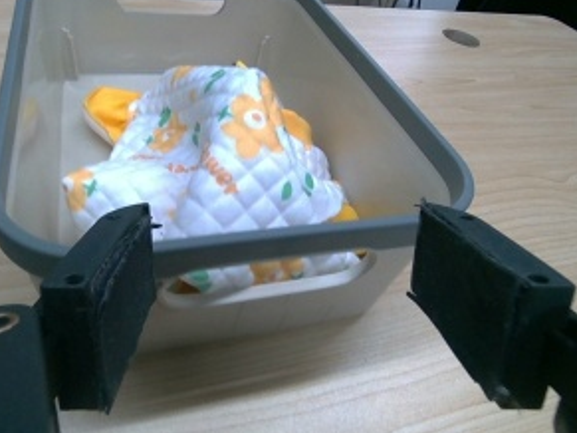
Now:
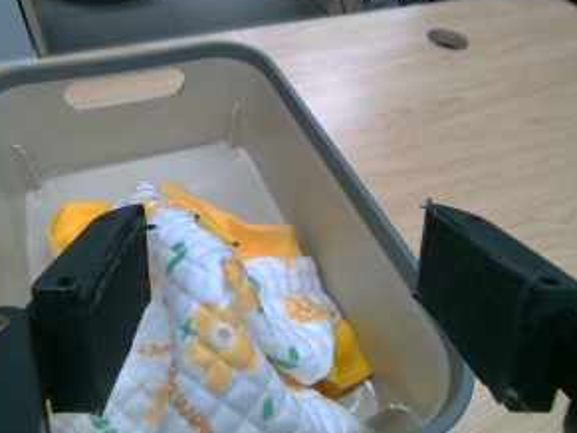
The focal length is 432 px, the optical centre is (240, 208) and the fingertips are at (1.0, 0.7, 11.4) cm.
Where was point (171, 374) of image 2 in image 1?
[204, 151]
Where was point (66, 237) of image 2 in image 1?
[100, 111]
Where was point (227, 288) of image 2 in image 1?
[261, 91]
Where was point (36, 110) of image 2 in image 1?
out of view
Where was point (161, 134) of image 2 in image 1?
[195, 53]
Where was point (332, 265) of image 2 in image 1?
[342, 164]
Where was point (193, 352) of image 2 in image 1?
[227, 129]
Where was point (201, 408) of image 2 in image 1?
[230, 169]
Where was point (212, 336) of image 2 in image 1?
[246, 118]
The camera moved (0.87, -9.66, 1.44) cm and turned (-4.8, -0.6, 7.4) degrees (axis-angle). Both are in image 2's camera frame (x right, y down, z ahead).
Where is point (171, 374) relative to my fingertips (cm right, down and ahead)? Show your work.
Match in image 1: (204, 151)
Lens distortion: small
Without the rotation = (204, 151) rotated by (4.8, 0.6, -7.4) degrees = (199, 119)
Parallax in y = 119 - 374 = -255 px
Pixels from centre = 119 - 208 = -89 px
Depth = (focal length * move down - pixels from centre * move ahead) / parallax = (432 * (-9.66) - (-89) * 1.44) / (-255) = (-4173.12 - (-128.16)) / (-255) = -4044.96 / (-255) = 15.9 cm
Right of the camera = (x - centre x) * depth / focal length = (171 - 240) * 15.9 / 432 = -2.5 cm
Down from the camera = (y - centre y) * depth / focal length = (374 - 208) * 15.9 / 432 = 6.1 cm
From the fingertips = (right, down, depth) - fingertips = (-2.5, 6.1, 15.9) - (1.0, 0.7, 11.4) = (-3.5, 5.4, 4.5) cm
Would the fingertips close on that exact spot? no
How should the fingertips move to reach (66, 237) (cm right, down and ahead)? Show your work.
Match in image 1: (100, 111)
Lens distortion: small
Without the rotation = (100, 111) rotated by (4.8, 0.6, -7.4) degrees = (88, 92)
Parallax in y = 92 - 237 = -145 px
Pixels from centre = 92 - 208 = -116 px
Depth = (focal length * move down - pixels from centre * move ahead) / parallax = (432 * (-9.66) - (-116) * 1.44) / (-145) = (-4173.12 - (-167.04)) / (-145) = -4006.08 / (-145) = 27.6 cm
Right of the camera = (x - centre x) * depth / focal length = (66 - 240) * 27.6 / 432 = -11.1 cm
Down from the camera = (y - centre y) * depth / focal length = (237 - 208) * 27.6 / 432 = 1.9 cm
From the fingertips = (right, down, depth) - fingertips = (-11.1, 1.9, 27.6) - (1.0, 0.7, 11.4) = (-12.1, 1.2, 16.2) cm
Would the fingertips close on that exact spot? no
